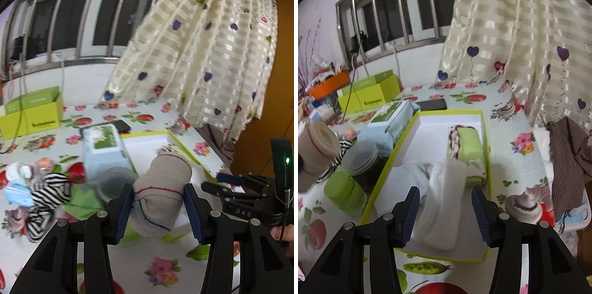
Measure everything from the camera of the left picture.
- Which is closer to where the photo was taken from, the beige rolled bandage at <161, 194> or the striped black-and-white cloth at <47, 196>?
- The beige rolled bandage
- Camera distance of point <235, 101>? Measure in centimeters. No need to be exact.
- 69 centimeters
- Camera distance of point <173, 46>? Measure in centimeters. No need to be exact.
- 46 centimeters
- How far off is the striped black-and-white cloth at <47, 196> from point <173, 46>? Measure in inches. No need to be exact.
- 25 inches
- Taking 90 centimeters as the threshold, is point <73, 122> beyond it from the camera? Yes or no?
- No
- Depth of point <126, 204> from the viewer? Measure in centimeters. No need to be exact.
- 9 centimeters
